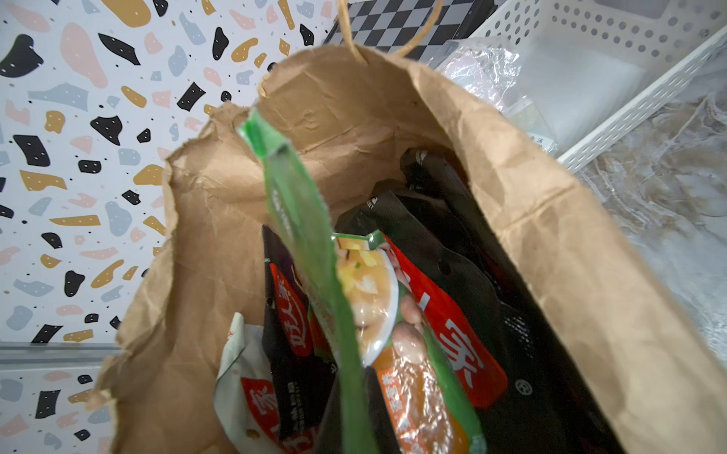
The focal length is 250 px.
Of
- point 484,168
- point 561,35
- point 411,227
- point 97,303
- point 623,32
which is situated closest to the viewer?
point 484,168

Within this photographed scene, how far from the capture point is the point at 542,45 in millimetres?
378

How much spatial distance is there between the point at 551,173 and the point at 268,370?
0.179 m

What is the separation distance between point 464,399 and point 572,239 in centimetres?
6.9

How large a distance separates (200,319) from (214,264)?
0.038m

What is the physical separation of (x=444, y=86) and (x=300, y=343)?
159mm

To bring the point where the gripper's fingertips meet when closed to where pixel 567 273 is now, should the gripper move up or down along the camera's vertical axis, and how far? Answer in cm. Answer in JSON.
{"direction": "up", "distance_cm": 4.2}

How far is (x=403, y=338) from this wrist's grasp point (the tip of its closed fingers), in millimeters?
22

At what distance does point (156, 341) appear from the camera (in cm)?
14.2

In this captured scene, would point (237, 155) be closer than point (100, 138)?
Yes

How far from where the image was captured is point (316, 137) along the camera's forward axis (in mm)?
172

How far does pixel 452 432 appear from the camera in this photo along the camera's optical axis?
91mm

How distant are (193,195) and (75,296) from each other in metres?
0.512

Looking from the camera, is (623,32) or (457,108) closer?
(457,108)

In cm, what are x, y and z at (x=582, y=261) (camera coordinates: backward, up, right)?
(-6.3, -0.6, 5.5)

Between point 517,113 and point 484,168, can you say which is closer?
point 484,168

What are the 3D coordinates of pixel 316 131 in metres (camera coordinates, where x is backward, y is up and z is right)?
(-0.168, 0.065, -0.028)

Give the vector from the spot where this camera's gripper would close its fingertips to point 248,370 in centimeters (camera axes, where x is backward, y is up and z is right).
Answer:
(-6.8, -3.0, -7.1)

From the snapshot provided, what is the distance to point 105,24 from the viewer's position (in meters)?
0.378

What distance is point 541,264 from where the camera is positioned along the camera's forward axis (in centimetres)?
6.9

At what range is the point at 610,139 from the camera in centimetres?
27.2

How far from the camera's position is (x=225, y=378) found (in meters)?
0.157

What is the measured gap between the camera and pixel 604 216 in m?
0.064

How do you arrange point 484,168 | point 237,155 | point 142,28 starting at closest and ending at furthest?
point 484,168
point 237,155
point 142,28

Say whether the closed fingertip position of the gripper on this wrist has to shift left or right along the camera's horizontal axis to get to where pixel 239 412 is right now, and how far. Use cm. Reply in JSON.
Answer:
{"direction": "left", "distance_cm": 6.6}

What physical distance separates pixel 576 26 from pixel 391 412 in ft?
1.587

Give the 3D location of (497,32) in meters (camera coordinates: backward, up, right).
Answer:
(-0.351, 0.264, 0.190)
